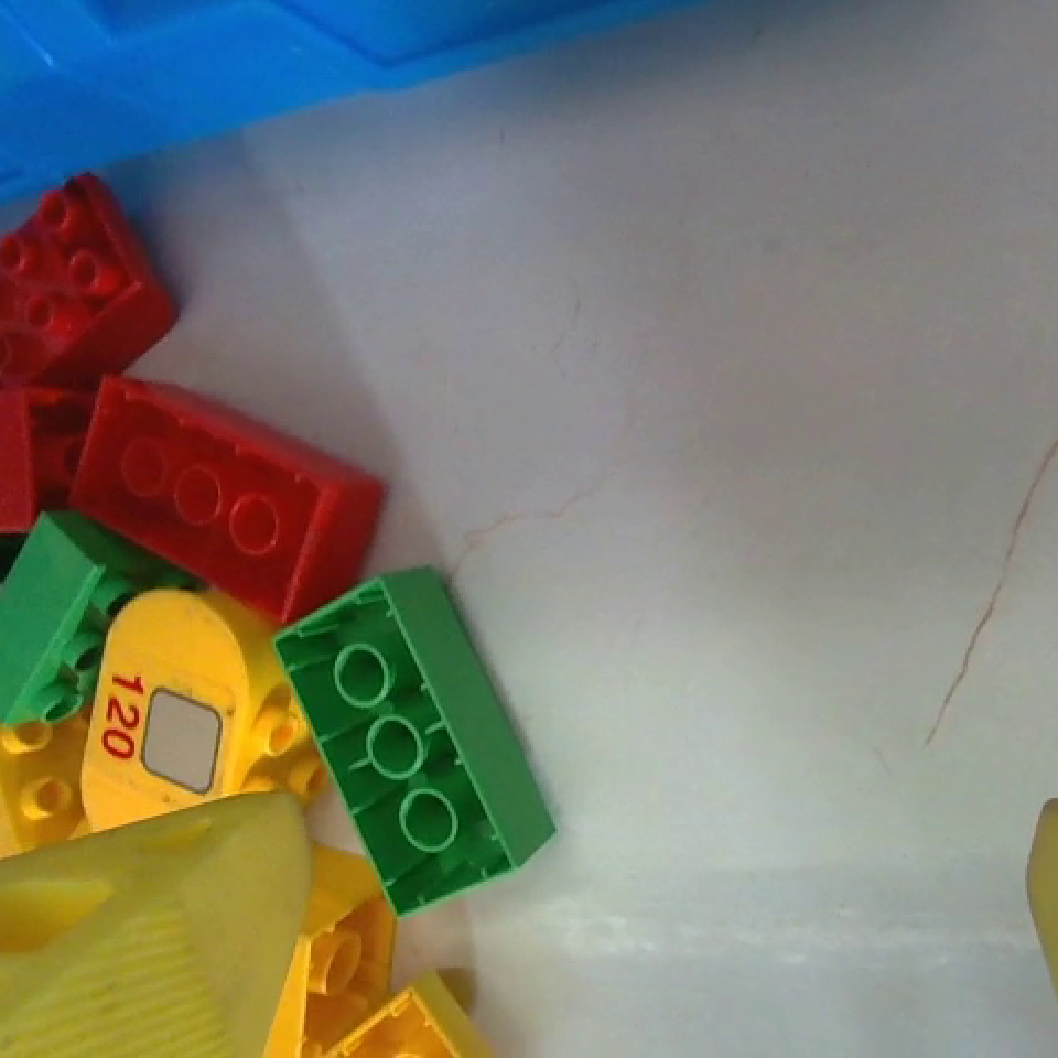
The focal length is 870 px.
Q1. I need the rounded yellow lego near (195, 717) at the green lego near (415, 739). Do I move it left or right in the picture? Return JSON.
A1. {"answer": "right"}

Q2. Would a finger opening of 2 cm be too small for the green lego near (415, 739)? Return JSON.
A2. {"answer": true}

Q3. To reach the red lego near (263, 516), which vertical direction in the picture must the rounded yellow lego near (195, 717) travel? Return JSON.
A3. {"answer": "up"}

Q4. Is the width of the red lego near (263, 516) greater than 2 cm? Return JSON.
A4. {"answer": true}

